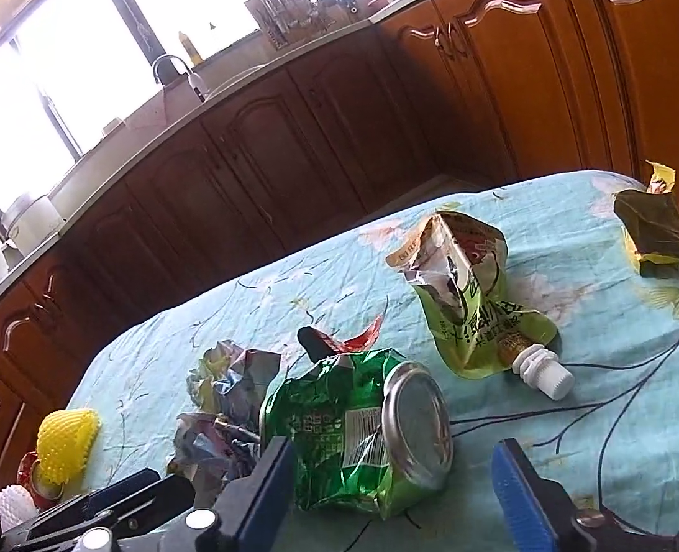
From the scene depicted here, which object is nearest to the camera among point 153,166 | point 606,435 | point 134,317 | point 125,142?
point 606,435

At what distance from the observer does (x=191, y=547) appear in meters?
0.060

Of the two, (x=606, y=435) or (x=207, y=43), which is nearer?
(x=606, y=435)

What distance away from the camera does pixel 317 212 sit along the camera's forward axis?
4.844 ft

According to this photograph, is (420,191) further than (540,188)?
Yes

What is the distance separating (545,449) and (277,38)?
1792 millimetres

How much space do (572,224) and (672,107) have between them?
1.587 feet

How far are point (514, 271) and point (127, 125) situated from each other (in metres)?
1.906

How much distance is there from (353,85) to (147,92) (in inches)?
43.34

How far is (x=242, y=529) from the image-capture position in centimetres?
7.0

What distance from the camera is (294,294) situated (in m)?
0.356

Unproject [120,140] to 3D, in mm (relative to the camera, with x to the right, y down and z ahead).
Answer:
(-1071, -698, 1563)

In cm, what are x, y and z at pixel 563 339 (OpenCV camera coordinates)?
(11.3, 2.9, 16.9)

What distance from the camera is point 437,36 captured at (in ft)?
2.992

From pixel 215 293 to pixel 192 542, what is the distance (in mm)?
437

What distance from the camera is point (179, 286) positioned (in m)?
1.439

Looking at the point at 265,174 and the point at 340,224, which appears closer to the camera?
the point at 265,174

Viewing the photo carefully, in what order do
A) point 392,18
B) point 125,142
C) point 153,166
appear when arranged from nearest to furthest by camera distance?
point 392,18 < point 153,166 < point 125,142

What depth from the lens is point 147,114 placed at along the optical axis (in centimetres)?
155.2

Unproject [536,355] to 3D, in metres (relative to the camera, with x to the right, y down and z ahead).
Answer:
(0.089, 0.034, 0.155)

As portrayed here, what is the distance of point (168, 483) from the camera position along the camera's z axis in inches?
5.84

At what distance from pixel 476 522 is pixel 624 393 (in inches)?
3.40

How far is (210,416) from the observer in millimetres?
202
